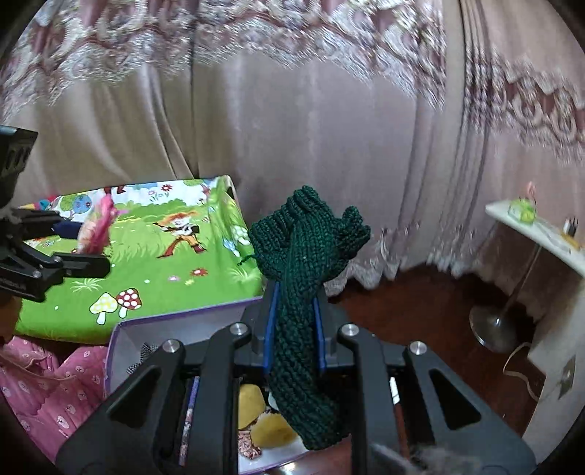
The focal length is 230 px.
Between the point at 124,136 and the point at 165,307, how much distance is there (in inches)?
25.34

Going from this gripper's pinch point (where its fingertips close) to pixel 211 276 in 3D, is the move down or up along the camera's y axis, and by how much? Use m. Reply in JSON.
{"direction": "down", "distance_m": 0.054}

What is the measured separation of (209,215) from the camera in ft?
1.96

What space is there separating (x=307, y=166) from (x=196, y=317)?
634 mm

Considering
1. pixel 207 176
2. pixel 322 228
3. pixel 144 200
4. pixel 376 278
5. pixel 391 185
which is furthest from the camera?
pixel 376 278

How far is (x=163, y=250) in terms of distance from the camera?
45.0 cm

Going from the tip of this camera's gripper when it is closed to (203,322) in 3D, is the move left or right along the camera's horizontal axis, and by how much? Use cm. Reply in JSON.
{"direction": "left", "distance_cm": 14.6}

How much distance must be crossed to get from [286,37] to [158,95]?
0.46 metres

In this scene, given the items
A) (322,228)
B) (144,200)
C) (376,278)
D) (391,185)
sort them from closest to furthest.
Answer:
(322,228) → (144,200) → (391,185) → (376,278)

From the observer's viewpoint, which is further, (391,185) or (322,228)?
(391,185)

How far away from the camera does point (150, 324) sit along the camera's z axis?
0.876ft

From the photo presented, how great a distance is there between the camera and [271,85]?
61.4 cm

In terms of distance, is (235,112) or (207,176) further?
(207,176)

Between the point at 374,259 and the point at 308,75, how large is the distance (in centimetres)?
88.7

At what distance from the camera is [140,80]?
0.47 metres

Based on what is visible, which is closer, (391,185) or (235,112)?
(235,112)

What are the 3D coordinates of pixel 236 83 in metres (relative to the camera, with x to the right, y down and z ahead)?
(-0.191, -0.470, 0.598)

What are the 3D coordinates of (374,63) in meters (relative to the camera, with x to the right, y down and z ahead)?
(0.294, -0.613, 0.630)

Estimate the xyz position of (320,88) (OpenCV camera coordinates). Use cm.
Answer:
(8.5, -47.4, 65.0)

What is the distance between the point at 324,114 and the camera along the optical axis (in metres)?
0.70

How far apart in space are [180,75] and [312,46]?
1.446ft

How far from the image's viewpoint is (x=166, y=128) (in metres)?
0.63

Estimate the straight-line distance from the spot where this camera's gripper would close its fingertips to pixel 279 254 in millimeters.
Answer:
24

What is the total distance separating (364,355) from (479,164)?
1493 millimetres

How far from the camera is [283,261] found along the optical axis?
0.13 metres

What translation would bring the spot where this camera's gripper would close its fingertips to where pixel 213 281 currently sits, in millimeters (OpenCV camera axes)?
(-151, 61, 253)

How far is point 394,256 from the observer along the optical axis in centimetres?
114.1
